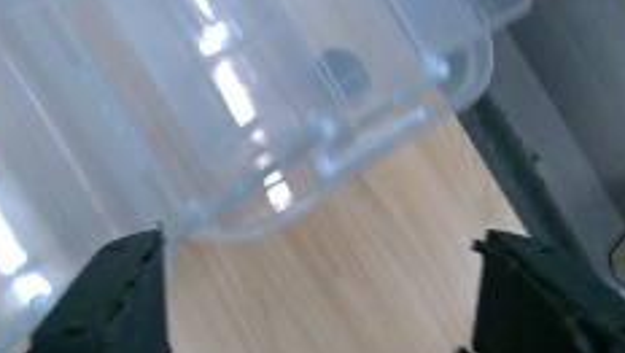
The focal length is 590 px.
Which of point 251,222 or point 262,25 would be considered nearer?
point 251,222

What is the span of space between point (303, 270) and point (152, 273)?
0.964 feet

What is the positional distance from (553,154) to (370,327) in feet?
4.042

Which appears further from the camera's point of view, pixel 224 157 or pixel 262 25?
pixel 262 25

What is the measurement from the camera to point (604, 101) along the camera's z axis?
5.468 ft

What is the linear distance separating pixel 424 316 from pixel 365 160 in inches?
4.72

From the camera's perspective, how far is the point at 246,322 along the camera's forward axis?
13.65 inches

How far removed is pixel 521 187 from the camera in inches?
54.75

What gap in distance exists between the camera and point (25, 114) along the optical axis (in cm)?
32.1

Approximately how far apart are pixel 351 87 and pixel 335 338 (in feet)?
0.613

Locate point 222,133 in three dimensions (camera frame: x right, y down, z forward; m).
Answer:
(-0.059, -0.027, 0.380)

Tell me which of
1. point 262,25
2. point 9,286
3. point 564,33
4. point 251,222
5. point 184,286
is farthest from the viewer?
point 564,33

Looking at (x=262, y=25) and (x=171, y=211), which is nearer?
(x=171, y=211)

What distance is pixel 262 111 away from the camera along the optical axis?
15.83 inches

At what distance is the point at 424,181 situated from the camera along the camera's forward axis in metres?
0.457

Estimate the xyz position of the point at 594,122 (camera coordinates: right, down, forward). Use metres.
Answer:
(0.739, -0.137, 1.613)

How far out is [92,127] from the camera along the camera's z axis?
338mm

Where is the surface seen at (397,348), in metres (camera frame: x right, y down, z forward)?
(0.057, 0.118, 0.395)

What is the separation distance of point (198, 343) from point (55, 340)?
0.902ft

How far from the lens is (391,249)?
0.420 m

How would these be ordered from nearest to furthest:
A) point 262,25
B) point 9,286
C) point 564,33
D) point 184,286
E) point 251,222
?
point 9,286 → point 184,286 → point 251,222 → point 262,25 → point 564,33

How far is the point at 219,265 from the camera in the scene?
1.148ft

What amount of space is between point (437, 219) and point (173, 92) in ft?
0.709
